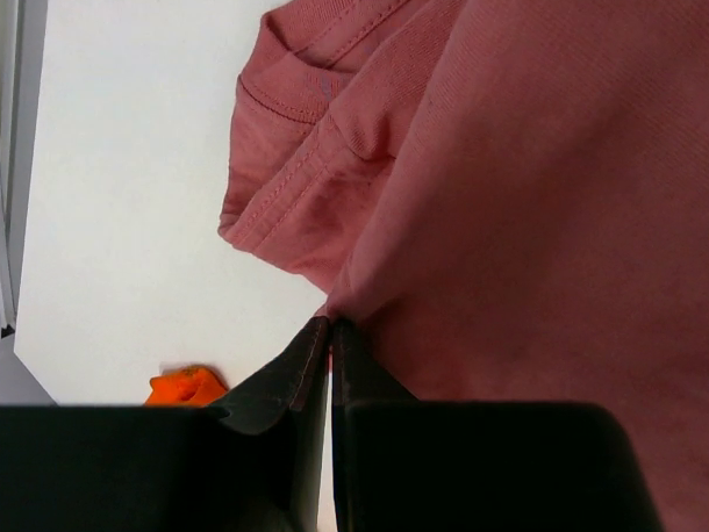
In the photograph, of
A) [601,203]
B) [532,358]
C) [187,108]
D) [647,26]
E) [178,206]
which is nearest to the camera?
[647,26]

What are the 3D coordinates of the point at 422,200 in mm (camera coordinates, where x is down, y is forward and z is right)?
(-18, 124, 18)

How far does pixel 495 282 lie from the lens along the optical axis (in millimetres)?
135

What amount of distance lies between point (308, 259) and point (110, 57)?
14.6 centimetres

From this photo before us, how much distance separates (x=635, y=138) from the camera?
106 millimetres

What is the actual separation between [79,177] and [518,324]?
26.0 cm

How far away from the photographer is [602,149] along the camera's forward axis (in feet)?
0.361

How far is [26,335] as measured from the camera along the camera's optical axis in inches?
16.55

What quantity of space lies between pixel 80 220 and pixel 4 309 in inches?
9.66

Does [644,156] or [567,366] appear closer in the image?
[644,156]

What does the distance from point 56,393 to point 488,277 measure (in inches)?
18.40

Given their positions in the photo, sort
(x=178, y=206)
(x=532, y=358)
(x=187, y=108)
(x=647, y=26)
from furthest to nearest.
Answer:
(x=178, y=206), (x=187, y=108), (x=532, y=358), (x=647, y=26)

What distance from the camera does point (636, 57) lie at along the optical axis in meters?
0.098

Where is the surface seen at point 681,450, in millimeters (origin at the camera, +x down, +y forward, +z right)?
(53, 128, 94)

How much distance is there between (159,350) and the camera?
296 millimetres

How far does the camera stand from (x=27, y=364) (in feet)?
1.480

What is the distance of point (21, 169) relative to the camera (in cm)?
31.4

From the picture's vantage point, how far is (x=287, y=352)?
0.110 m

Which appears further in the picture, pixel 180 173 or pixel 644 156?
pixel 180 173

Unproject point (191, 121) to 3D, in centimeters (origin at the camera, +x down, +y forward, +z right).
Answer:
(-6.5, 20.3, -7.3)

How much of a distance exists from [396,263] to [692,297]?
7.6 cm

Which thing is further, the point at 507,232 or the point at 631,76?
the point at 507,232

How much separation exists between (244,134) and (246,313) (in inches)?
4.10
